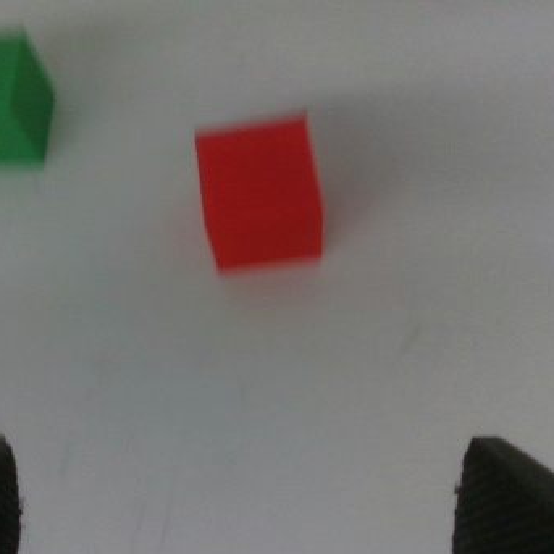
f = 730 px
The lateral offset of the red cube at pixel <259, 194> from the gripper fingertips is 19 millimetres to the right.
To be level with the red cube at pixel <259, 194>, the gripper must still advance 194 millimetres.
